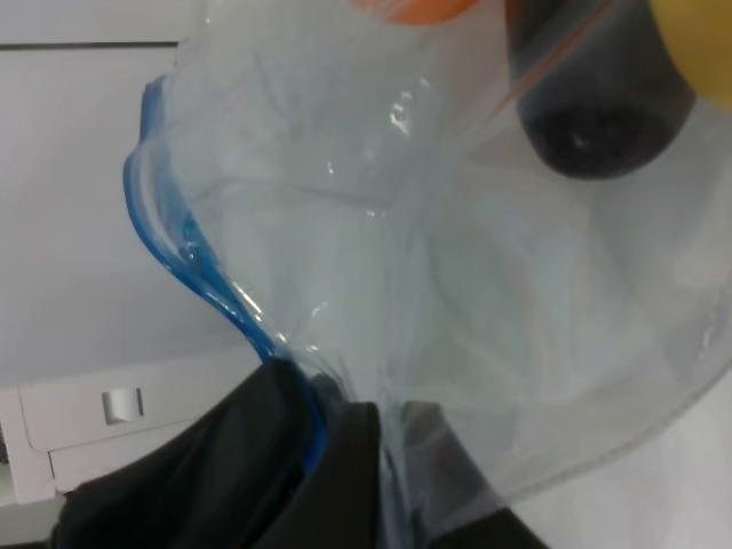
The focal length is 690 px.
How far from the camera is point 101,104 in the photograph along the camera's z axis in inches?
28.29

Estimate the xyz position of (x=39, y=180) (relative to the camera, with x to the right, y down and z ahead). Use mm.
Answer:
(-359, -104, 768)

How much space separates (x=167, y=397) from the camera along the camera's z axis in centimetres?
143.1

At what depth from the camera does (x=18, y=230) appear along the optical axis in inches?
31.88

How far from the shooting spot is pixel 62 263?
86.0 cm

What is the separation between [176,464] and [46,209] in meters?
0.766

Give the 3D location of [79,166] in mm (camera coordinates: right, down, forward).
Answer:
(-315, -119, 765)

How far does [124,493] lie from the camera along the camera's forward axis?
0.092m

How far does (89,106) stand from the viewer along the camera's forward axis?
71.9cm

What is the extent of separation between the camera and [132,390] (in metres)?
1.380

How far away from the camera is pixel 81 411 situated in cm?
138.9

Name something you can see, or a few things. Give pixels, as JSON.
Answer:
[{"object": "blue strip", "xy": [189, 257]}]
